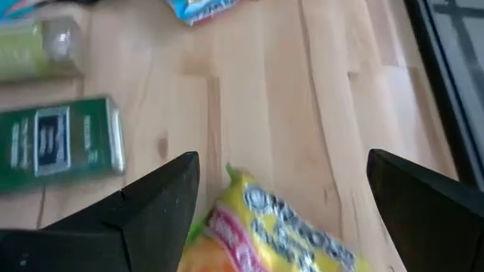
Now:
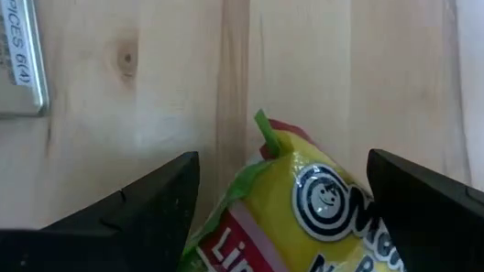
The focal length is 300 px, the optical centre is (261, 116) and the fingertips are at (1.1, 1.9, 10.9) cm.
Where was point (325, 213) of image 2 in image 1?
[258, 203]
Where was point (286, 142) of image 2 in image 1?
[239, 176]
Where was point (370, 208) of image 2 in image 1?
[279, 201]
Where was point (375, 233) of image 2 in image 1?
[281, 210]
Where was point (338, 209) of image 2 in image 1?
[263, 201]
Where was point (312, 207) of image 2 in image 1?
[251, 200]
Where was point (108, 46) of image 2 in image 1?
[153, 141]
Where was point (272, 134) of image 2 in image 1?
[233, 173]
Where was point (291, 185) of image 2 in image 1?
[241, 193]
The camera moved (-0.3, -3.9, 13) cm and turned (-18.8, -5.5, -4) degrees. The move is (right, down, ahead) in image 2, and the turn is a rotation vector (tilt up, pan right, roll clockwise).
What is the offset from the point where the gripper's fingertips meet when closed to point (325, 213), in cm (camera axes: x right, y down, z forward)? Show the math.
In image 1: (258, 203)
Lens distortion: small
With the camera's turn undone = (258, 203) rotated by (18.8, 5.5, 4) degrees = (284, 103)
Disparity in y = 103 − 213 = -110 px
Pixels from centre = 103 − 116 = -13 px
Depth = (focal length × move down − pixels from centre × move ahead) ÷ disparity = (300 × (-3.9) − (-13) × 13) ÷ (-110) = (-1170 − (-169)) ÷ (-110) = -1001 ÷ (-110) = 9.1 cm
Right of the camera = (x − centre x) × depth ÷ focal length = (325 − 261) × 9.1 ÷ 300 = 1.9 cm
Down from the camera = (y − centre y) × depth ÷ focal length = (213 − 116) × 9.1 ÷ 300 = 2.9 cm
Offset = (right, down, depth) − fingertips = (1.9, 2.9, 9.1) − (1.1, 1.9, 10.9) = (0.8, 1.0, -1.8) cm
Is that point where the fingertips would close? yes
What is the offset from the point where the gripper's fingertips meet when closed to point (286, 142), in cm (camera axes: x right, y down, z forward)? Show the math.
In image 1: (239, 176)
Lens distortion: small
With the camera's turn undone = (239, 176) rotated by (18.8, 5.5, 4) degrees = (268, 76)
Disparity in y = 76 − 142 = -66 px
Pixels from centre = 76 − 116 = -40 px
Depth = (focal length × move down − pixels from centre × move ahead) ÷ disparity = (300 × (-3.9) − (-40) × 13) ÷ (-66) = (-1170 − (-520)) ÷ (-66) = -650 ÷ (-66) = 9.8 cm
Right of the camera = (x − centre x) × depth ÷ focal length = (286 − 261) × 9.8 ÷ 300 = 0.8 cm
Down from the camera = (y − centre y) × depth ÷ focal length = (142 − 116) × 9.8 ÷ 300 = 0.8 cm
Offset = (right, down, depth) − fingertips = (0.8, 0.8, 9.8) − (1.1, 1.9, 10.9) = (-0.3, -1.1, -1.1) cm
Is that point where the fingertips would close? maybe
